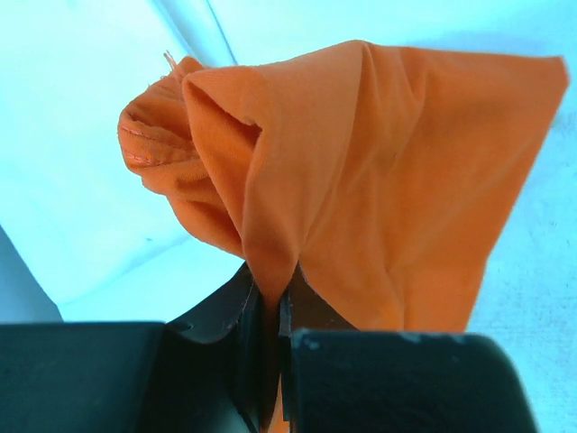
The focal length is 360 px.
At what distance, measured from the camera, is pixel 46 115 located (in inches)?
10.13

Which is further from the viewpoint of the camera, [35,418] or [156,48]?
[156,48]

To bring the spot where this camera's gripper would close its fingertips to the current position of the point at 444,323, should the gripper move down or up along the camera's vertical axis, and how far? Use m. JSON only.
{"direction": "down", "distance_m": 0.059}

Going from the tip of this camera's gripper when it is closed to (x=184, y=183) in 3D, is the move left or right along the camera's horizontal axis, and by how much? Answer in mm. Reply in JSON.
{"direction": "left", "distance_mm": 33}

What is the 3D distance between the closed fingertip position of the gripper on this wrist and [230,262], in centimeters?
17.4

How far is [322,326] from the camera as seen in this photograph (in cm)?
7.6

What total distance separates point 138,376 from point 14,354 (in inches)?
0.46

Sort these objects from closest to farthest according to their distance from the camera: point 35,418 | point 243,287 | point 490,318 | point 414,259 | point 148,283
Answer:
1. point 35,418
2. point 243,287
3. point 414,259
4. point 490,318
5. point 148,283

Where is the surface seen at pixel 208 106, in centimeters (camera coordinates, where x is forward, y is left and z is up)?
(11.4, 2.5, 3.7)

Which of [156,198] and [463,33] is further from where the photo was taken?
[156,198]

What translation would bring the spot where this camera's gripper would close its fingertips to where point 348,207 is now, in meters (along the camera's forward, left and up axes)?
(0.038, -0.038, 0.024)

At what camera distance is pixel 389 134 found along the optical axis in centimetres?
19.6

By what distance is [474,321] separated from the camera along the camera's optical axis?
10.76 inches

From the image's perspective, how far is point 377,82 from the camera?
0.18 m

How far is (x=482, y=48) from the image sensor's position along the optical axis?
0.701 ft

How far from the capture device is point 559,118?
21.5 cm

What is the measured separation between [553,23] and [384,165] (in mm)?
125

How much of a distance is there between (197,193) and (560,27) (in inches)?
8.85

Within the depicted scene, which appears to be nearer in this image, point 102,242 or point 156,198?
point 156,198

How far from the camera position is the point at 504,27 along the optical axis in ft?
0.68

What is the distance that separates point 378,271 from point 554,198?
132mm

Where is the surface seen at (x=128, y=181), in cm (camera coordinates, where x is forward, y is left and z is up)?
(25.4, 11.4, 2.8)

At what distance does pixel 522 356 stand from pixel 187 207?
0.926ft

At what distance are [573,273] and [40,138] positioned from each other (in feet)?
1.31

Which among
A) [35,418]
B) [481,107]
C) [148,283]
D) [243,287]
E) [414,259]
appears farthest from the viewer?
[148,283]

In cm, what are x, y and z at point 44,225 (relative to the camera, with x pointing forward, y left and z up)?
(30.0, 20.7, -0.4)

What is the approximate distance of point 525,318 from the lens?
0.26 metres
